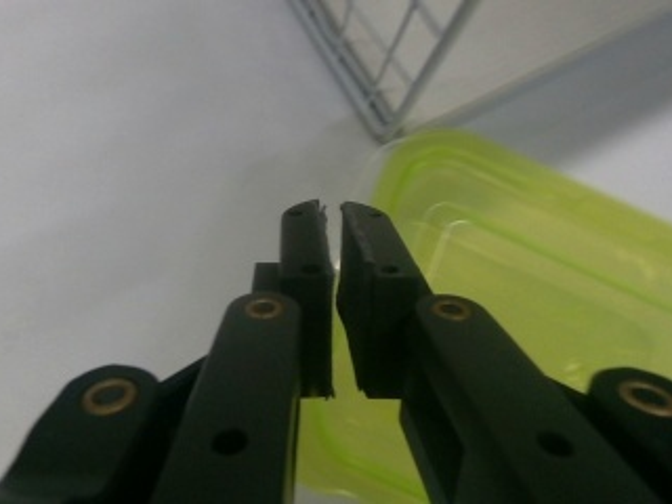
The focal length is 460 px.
<question>How much distance separates the camera from the container near 538,271 in centimetres? Round it.</question>
<answer>19 centimeters or so.</answer>
<question>Please tell me the depth of point 347,194 as seen from the camera. Use centimetres. Round it.</question>
<answer>Approximately 18 centimeters.</answer>
<question>I'd like to know which is nearer the camera: point 406,108 or point 578,129.</question>
<answer>point 406,108</answer>
<question>What's the camera depth reading for point 656,89 in centimetres? Round it.</question>
<answer>Its depth is about 22 centimeters.</answer>
<question>How far into the scene is point 599,267, counting from the camera in centimetres? Round it.</question>
<answer>About 19 centimeters from the camera.</answer>
